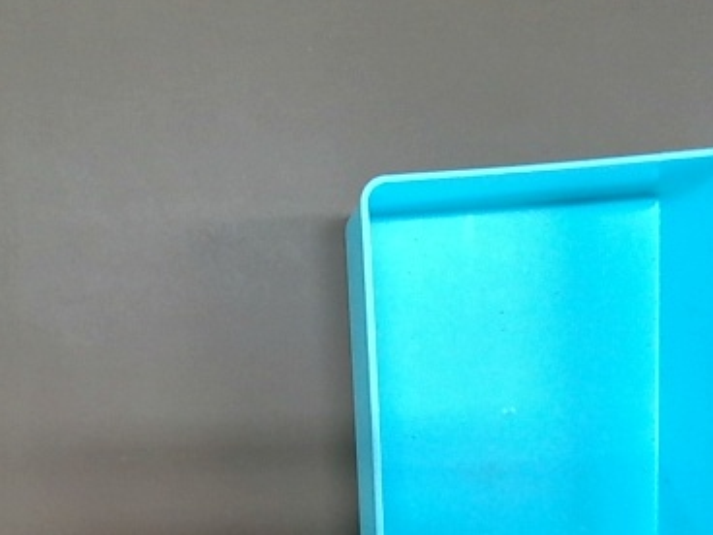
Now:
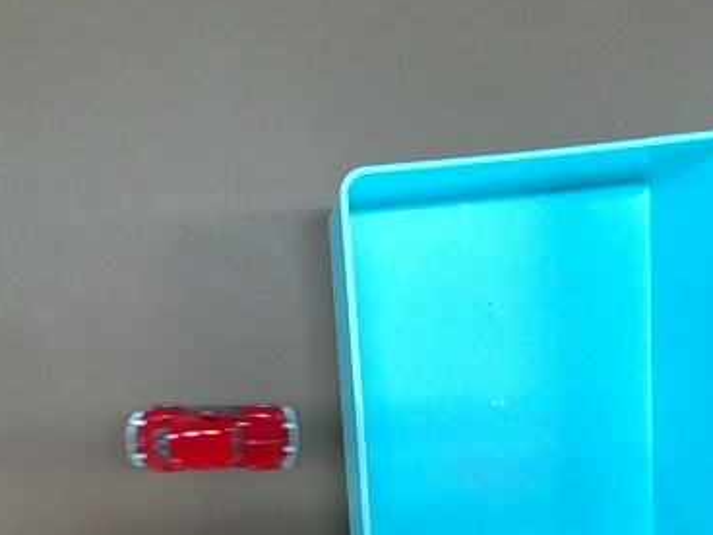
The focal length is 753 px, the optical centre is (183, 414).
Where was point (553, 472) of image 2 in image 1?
[560, 478]
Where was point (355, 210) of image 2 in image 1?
[374, 218]
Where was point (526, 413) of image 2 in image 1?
[535, 421]
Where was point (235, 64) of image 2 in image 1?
[257, 74]
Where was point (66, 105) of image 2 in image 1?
[91, 110]
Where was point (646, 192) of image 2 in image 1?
[655, 207]
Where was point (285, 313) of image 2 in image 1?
[301, 317]
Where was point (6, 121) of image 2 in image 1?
[32, 124]
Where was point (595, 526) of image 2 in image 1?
[601, 532]
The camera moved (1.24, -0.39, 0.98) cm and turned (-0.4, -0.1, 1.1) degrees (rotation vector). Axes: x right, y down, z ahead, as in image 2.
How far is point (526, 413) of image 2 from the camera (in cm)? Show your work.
In image 1: (535, 421)
Lens distortion: small
Without the rotation = (535, 421) rotated by (0.4, 0.1, -1.1) degrees = (537, 409)
Shift in x = 537 - 526 = 11 px
Pixels from centre = 537 - 183 = 354 px
Depth = (focal length * move right - pixels from centre * move ahead) / shift = (753 * 1.24 - 354 * 0.98) / 11 = (933.72 - 346.92) / 11 = 586.8 / 11 = 53.3 cm
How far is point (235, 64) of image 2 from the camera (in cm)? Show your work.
In image 1: (257, 74)
Lens distortion: small
Without the rotation = (257, 74) rotated by (0.4, 0.1, -1.1) degrees = (252, 66)
Shift in x = 252 - 235 = 17 px
Pixels from centre = 252 - 183 = 69 px
Depth = (focal length * move right - pixels from centre * move ahead) / shift = (753 * 1.24 - 69 * 0.98) / 17 = (933.72 - 67.62) / 17 = 866.1 / 17 = 50.9 cm
